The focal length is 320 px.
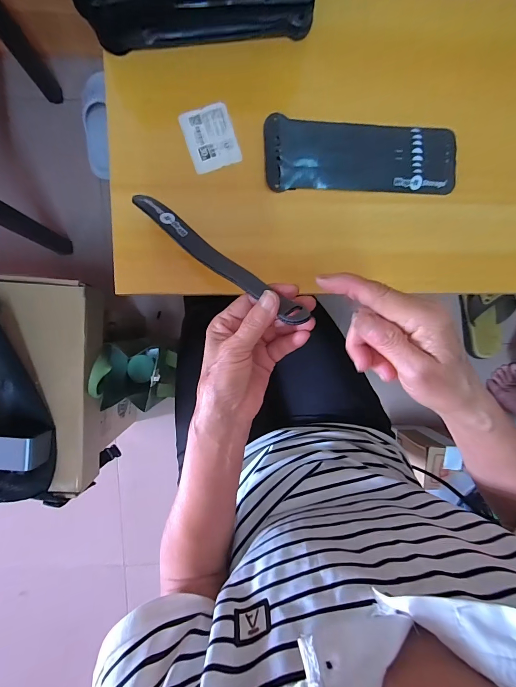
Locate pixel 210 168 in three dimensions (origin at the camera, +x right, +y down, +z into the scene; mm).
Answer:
(-49, -177, 343)

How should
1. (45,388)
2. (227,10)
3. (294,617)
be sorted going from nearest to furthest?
1. (294,617)
2. (227,10)
3. (45,388)

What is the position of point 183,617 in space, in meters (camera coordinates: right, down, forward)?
(-0.060, 0.220, 0.239)

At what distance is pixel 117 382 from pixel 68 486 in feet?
0.795

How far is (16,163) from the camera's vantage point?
817 mm

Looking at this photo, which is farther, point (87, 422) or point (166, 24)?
point (87, 422)

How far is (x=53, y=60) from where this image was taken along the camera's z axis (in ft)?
2.516

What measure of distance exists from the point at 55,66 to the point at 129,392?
2.491ft

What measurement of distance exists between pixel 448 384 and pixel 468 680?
0.159 m

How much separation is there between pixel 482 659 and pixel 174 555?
243mm

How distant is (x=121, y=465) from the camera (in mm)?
872

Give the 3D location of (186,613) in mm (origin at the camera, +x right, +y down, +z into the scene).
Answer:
(-59, 220, 241)

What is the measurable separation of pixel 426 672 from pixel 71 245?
3.127 feet

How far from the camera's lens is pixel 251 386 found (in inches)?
10.59

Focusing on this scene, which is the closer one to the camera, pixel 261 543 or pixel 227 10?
pixel 261 543

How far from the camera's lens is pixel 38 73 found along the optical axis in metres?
0.722

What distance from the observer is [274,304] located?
0.788 feet

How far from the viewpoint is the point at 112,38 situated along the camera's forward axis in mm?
313

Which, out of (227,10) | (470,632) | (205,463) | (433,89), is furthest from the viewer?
(433,89)

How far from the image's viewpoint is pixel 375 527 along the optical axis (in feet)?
0.883

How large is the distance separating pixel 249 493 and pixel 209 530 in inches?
3.10

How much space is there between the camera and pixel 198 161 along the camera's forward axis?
341 millimetres

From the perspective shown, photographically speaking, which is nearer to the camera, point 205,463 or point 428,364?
point 428,364
